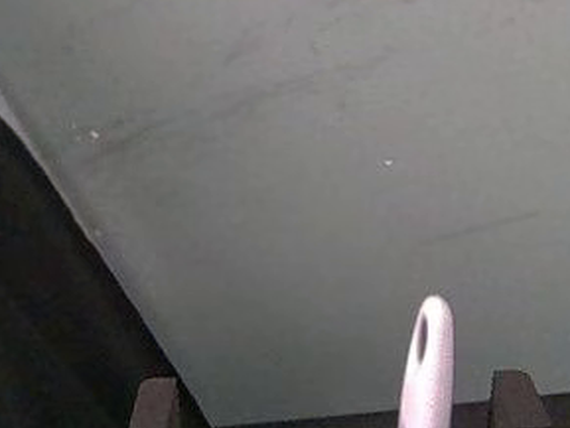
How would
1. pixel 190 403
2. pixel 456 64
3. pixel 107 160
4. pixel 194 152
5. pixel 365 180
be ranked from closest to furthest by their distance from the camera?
pixel 456 64 → pixel 365 180 → pixel 194 152 → pixel 107 160 → pixel 190 403

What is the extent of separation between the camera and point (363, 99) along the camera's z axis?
72.3 centimetres

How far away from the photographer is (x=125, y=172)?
902 mm

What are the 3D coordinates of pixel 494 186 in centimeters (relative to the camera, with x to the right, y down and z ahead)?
(19.1, -2.6, 71.5)

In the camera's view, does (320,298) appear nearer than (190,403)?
Yes

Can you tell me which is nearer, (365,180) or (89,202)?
(365,180)

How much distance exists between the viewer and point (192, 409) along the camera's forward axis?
1.043 meters

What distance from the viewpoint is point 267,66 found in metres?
0.746

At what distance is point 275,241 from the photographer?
86.1cm

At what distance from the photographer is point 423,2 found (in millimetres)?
650

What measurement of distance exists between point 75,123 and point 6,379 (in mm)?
318

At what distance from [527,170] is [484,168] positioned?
0.126 ft

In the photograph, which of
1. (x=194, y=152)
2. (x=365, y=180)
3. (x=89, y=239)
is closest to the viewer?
(x=365, y=180)

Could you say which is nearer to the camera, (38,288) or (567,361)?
(567,361)

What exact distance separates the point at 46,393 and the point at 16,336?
80mm

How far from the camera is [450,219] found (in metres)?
0.753

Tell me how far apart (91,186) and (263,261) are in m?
0.232

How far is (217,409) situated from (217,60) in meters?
0.496

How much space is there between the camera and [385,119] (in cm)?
72.5

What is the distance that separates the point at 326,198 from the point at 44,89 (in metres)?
0.357

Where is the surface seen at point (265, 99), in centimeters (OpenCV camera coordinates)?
(-2.0, -11.4, 76.8)

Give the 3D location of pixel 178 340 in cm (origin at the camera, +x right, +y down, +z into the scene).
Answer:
(-13.5, 15.8, 101.3)

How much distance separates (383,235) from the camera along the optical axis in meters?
0.797
